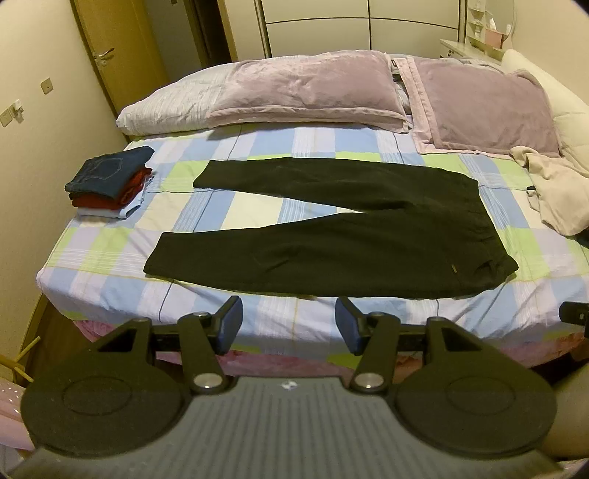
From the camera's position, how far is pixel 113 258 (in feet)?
2.142

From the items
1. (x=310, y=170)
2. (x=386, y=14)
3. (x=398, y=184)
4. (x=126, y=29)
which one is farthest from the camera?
(x=386, y=14)

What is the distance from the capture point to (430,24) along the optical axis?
149.9 cm

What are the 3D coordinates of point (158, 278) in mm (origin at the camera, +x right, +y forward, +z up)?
(-310, 606, -80)

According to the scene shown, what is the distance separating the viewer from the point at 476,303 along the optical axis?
46.9 centimetres

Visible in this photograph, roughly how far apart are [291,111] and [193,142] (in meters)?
0.401

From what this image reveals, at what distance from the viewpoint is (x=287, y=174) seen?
2.589 ft

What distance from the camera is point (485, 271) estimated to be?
0.502 meters

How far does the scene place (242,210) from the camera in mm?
729

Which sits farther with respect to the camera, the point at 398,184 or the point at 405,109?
the point at 405,109

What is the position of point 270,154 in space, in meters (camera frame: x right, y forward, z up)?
(-0.065, 0.879, 0.289)

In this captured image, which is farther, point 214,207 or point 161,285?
point 214,207

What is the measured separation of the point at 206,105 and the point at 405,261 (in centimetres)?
94.1

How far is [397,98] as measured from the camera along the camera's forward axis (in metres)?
0.871

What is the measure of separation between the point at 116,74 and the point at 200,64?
131.3cm

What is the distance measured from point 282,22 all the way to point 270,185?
1764 millimetres

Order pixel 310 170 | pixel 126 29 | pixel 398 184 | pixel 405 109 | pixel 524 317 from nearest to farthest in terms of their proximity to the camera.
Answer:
pixel 524 317 → pixel 398 184 → pixel 310 170 → pixel 405 109 → pixel 126 29

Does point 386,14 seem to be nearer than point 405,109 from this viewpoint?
No

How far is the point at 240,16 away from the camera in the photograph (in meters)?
1.579

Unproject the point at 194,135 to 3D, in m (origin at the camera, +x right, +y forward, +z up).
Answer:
(-0.394, 1.042, 0.445)

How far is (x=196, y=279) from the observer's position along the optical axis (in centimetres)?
59.4

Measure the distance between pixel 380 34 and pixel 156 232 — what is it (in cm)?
215.5

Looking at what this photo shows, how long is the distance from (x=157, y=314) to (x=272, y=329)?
0.259 m
